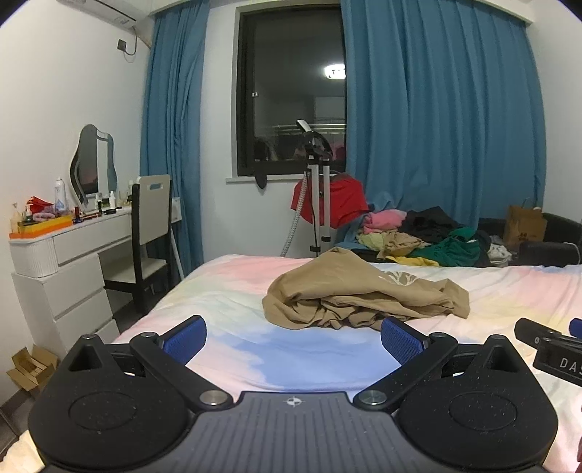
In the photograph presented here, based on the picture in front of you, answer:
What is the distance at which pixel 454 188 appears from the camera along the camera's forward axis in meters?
1.54

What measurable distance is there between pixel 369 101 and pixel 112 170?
1702 mm

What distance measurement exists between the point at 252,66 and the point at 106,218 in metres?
1.49

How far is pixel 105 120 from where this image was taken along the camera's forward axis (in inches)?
49.79

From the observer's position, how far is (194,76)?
5.113ft

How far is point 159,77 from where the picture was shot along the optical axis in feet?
4.98

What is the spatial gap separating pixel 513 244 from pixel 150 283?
2.20m

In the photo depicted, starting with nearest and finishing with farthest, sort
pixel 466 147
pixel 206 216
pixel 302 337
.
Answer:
1. pixel 302 337
2. pixel 466 147
3. pixel 206 216

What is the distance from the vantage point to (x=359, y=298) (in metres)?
0.47

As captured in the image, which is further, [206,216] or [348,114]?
[206,216]

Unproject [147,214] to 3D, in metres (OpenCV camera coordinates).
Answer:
(-0.744, -0.200, 1.221)

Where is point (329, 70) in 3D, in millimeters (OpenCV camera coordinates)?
(243, -1286, 1580)

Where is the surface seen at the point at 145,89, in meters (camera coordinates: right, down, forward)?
(-1.154, -1.270, 1.572)

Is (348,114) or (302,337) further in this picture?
(348,114)

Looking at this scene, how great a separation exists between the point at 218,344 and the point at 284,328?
0.12 metres

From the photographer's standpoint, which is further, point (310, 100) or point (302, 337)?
point (310, 100)

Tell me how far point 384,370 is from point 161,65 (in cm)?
226.1

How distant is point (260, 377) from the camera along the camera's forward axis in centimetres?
34.7

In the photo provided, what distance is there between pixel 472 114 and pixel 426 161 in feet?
1.72

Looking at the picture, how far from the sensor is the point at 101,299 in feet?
3.37

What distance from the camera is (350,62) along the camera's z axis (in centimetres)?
138.3

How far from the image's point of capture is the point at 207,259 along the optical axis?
1.98 meters

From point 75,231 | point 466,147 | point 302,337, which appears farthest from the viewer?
point 466,147
